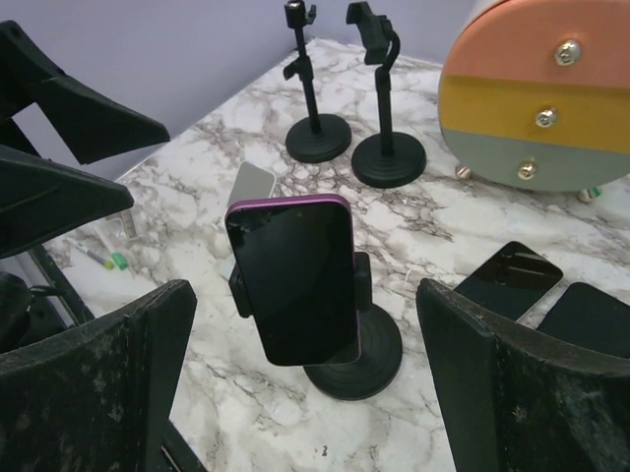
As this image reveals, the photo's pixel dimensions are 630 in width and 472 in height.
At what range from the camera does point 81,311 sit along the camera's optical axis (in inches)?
21.13

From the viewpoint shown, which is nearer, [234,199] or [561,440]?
[561,440]

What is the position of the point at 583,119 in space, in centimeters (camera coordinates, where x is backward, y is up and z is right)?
(-38.5, 12.1, 26.8)

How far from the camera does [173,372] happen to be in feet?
0.419

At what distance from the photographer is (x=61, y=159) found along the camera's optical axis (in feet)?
2.191

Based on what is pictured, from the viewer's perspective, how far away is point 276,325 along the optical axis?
258 mm

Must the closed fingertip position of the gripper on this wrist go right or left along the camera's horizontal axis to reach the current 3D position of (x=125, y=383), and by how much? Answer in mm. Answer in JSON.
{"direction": "left", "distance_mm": 43}

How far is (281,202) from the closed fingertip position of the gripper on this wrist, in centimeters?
6.8

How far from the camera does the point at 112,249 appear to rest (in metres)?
0.593

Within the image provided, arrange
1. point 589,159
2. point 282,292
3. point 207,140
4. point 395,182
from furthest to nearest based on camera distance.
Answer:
point 207,140
point 395,182
point 589,159
point 282,292

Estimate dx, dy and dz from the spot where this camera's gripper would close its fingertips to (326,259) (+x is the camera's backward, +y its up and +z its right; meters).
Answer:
(-0.074, 0.008, 0.011)

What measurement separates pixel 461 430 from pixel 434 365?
26 mm

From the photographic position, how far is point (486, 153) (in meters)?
0.475

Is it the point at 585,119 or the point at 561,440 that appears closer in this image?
the point at 561,440

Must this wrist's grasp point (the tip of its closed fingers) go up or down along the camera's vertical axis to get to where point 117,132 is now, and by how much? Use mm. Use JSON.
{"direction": "up", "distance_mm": 98}

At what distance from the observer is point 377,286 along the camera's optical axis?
47.0 centimetres

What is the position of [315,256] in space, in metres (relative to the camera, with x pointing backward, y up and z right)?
(-0.222, -0.010, -0.001)

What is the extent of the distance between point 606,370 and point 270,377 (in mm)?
402

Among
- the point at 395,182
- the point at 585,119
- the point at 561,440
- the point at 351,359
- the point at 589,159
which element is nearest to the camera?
the point at 561,440

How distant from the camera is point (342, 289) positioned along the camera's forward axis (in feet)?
0.779

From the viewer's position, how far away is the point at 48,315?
521 mm

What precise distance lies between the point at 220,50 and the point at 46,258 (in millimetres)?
512

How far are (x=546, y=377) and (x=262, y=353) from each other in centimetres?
41.2

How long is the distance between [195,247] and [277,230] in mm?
388

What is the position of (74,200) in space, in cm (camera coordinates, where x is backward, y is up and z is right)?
(-20.5, 2.1, -13.1)

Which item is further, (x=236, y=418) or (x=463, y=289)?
(x=463, y=289)

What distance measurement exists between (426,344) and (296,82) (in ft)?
2.433
